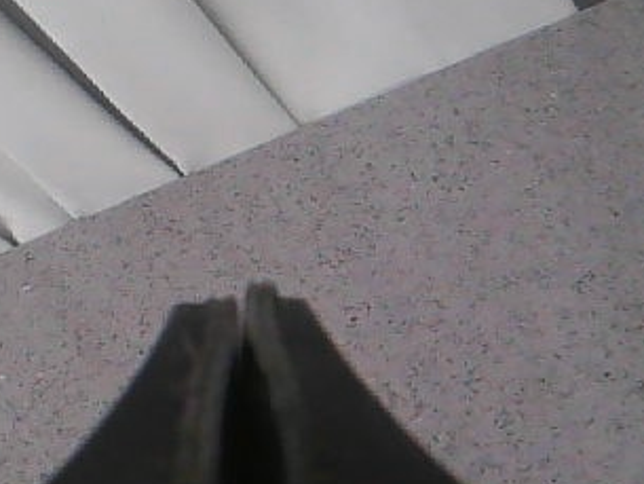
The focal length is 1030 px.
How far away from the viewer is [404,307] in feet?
1.909

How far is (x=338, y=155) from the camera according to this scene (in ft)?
2.174

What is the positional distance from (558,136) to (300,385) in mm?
527

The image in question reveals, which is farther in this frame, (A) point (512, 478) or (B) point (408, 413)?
(B) point (408, 413)

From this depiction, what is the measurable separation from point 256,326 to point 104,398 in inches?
21.15

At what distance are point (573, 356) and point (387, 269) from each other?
0.118m

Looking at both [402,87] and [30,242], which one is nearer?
[402,87]

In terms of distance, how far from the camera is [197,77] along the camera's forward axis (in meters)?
0.631

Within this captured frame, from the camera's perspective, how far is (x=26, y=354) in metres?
0.680

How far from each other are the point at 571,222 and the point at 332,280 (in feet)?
0.451

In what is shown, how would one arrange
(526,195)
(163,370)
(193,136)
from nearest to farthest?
1. (163,370)
2. (526,195)
3. (193,136)

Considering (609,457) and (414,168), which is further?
(414,168)

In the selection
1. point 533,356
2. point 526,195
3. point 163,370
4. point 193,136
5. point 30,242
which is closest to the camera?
point 163,370

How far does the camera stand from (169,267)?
0.668m

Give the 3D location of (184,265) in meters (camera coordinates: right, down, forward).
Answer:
(-0.088, 0.015, 0.664)

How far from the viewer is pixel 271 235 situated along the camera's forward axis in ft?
2.132

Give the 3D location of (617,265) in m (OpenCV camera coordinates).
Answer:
(0.149, 0.011, 0.544)

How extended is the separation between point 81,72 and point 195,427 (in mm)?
566

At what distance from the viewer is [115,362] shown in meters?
0.644

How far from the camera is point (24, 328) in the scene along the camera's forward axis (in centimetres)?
69.3

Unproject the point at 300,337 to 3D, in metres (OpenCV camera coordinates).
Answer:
(-0.002, 0.010, 0.110)

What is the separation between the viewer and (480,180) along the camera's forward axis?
0.608 metres

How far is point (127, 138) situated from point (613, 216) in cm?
30.6
